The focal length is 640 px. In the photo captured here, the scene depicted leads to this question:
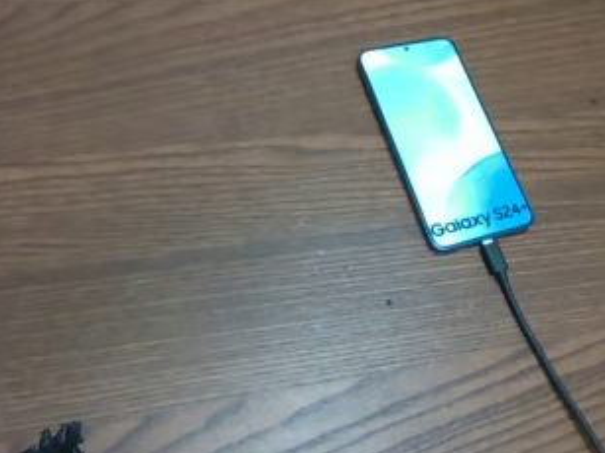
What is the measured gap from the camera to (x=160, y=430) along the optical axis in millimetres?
348

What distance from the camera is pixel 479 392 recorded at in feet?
1.200

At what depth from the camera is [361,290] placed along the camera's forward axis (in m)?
0.388

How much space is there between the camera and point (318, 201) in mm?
412

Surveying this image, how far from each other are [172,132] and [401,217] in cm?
15.5

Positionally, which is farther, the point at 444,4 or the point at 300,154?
the point at 444,4

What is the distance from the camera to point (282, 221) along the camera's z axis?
40.4cm

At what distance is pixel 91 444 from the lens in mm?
344

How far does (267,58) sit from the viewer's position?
45.7 cm

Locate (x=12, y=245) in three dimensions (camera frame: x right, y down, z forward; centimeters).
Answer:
(-16.2, 1.1, 38.7)

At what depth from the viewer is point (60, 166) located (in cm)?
41.0

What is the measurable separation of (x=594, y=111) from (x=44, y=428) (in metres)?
0.416

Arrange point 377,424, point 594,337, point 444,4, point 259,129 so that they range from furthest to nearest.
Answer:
point 444,4
point 259,129
point 594,337
point 377,424

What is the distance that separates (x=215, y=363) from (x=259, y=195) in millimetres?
108

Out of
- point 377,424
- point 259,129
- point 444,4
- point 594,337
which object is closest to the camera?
point 377,424

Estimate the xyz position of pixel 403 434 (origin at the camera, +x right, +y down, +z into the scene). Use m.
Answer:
(0.057, 0.117, 0.353)

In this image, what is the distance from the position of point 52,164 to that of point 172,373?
15.0 centimetres

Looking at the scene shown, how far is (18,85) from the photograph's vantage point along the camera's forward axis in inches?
17.05

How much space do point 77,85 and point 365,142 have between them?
0.188 m

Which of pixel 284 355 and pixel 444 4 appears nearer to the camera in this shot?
pixel 284 355

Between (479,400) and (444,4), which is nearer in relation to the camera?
(479,400)

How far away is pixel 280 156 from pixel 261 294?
0.095 metres

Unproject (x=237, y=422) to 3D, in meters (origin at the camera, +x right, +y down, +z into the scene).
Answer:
(-0.034, 0.107, 0.352)
